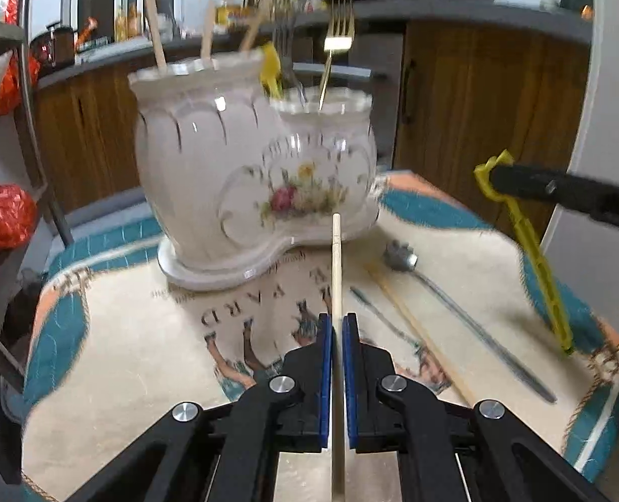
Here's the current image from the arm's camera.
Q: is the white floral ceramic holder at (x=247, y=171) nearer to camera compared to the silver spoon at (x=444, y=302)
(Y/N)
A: Y
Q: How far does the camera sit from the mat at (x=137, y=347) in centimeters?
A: approximately 17.5 cm
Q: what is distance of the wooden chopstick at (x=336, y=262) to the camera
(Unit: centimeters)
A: approximately 15.1 cm
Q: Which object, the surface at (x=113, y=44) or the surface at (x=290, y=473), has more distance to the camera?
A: the surface at (x=113, y=44)
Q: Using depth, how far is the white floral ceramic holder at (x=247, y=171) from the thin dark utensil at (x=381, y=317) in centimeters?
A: approximately 12.3 cm
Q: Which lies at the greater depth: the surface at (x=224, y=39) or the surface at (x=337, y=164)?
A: the surface at (x=224, y=39)
